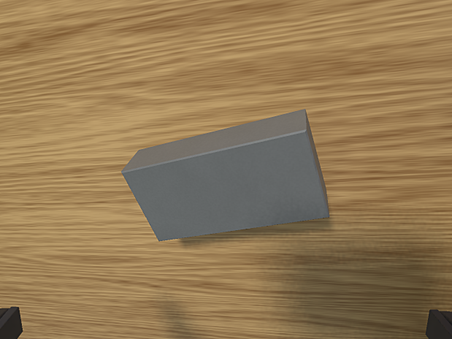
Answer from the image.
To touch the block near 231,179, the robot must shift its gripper 0.003 meters right, 0.028 meters up and 0.034 meters forward.
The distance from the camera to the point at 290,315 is 0.173 meters.
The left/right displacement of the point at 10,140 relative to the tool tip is 0.094 meters left.
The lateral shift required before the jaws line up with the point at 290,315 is 0.034 meters right.
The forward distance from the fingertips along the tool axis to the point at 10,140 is 0.069 meters.
